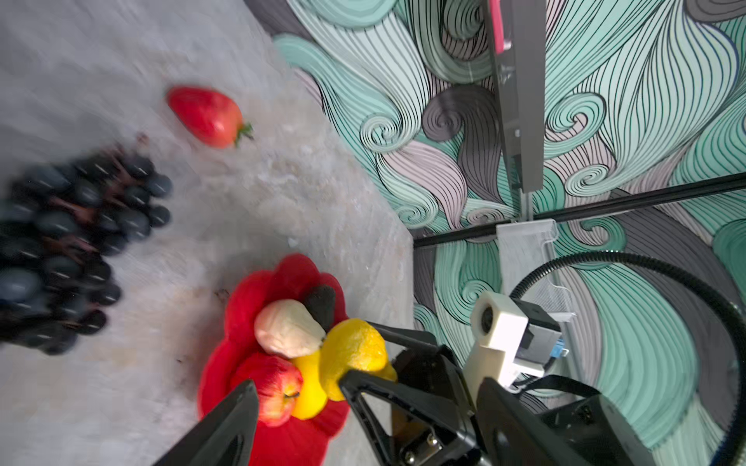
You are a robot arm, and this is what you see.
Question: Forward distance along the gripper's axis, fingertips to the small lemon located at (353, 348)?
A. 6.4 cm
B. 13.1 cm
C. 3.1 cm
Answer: A.

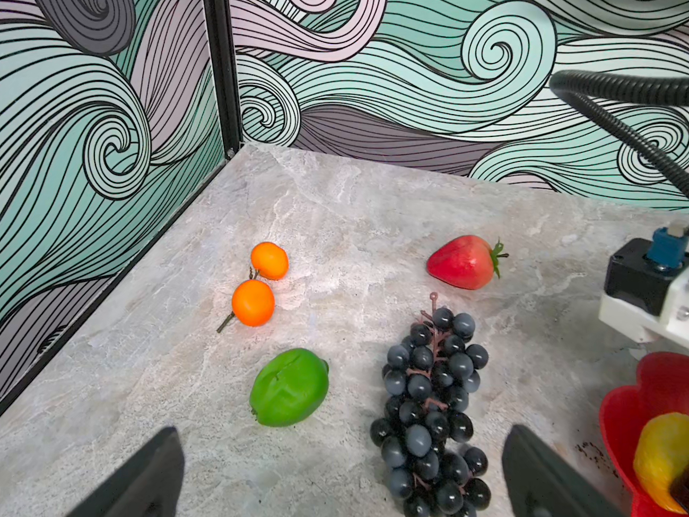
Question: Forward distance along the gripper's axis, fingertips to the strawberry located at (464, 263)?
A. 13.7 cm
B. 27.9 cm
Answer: B.

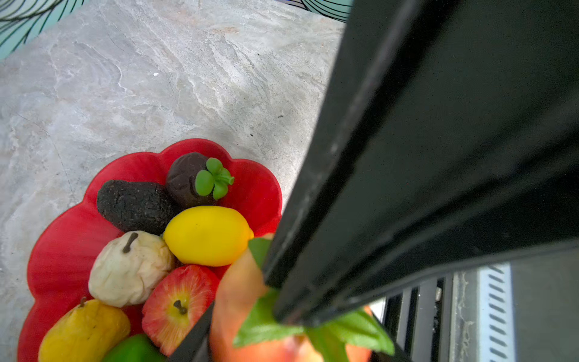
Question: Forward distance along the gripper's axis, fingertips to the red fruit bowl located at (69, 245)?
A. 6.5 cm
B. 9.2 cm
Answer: B.

